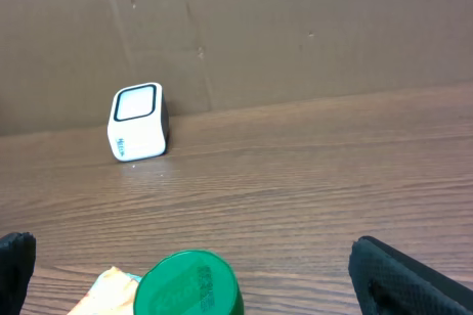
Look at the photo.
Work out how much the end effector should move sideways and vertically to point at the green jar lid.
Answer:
0.003 m left, 0.101 m down
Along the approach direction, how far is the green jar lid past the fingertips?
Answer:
roughly 0.074 m
